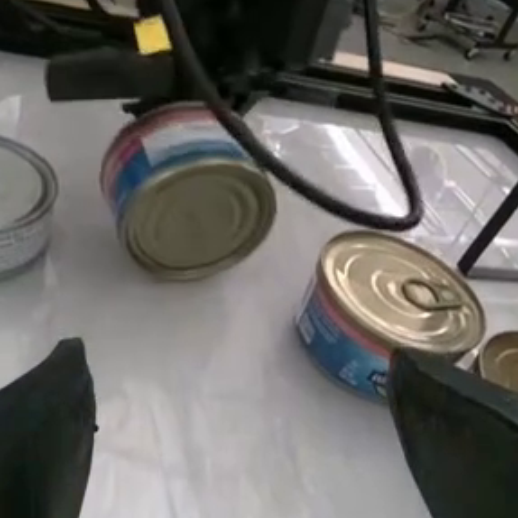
**Where in the image do you see a red-and-blue tin, and how far from the camera (in cm)? It may not be in the frame, in which case answer "None".**
(188, 194), 27 cm

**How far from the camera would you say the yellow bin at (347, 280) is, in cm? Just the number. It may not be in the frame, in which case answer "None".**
None

